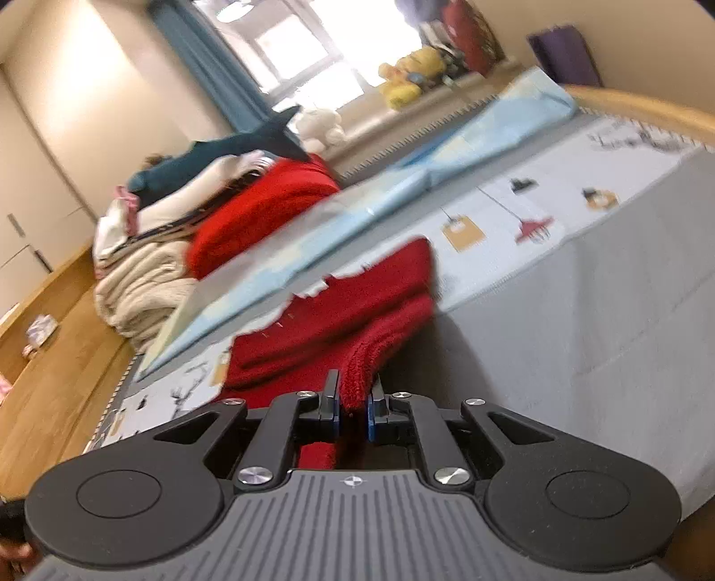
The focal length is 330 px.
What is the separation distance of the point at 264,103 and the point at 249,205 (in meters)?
1.301

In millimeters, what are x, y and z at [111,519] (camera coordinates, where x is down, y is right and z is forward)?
(37, -41, 36)

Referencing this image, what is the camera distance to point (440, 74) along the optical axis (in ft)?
4.128

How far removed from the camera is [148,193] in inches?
45.43

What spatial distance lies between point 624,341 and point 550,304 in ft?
0.379

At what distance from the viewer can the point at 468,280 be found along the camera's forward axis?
0.503 m

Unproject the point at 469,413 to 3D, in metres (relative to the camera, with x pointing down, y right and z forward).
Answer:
(0.031, 0.031, 0.084)

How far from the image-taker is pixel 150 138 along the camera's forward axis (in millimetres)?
1297

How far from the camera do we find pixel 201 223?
1129 millimetres

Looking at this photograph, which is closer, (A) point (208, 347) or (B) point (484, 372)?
(B) point (484, 372)

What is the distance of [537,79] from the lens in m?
0.713

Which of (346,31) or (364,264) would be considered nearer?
(364,264)

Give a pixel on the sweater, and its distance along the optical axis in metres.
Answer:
[357, 322], 0.537 metres

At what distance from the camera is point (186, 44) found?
1.492 meters

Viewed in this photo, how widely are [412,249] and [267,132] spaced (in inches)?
31.07

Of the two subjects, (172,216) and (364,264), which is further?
(172,216)

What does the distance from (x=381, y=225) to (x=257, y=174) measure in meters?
0.537

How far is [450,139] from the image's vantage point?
37.00 inches
